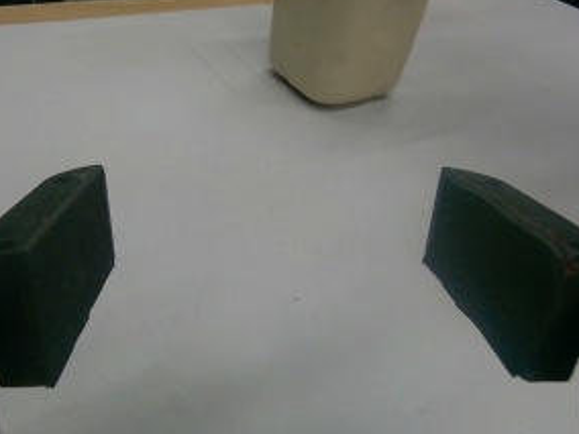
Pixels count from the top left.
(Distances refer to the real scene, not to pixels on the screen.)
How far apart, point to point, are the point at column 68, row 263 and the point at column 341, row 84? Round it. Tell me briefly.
Somewhere around 10 inches.
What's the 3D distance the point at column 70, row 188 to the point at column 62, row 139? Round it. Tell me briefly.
roughly 7 inches
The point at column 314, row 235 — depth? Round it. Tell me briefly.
9 inches from the camera.
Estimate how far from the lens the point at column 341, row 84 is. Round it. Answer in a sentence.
I'd estimate 12 inches.
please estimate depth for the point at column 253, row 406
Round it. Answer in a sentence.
I'd say 6 inches.
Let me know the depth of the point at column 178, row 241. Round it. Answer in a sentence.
It's 8 inches away.
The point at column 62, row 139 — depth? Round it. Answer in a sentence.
I'd estimate 10 inches.
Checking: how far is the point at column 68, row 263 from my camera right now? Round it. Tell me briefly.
Maybe 3 inches.
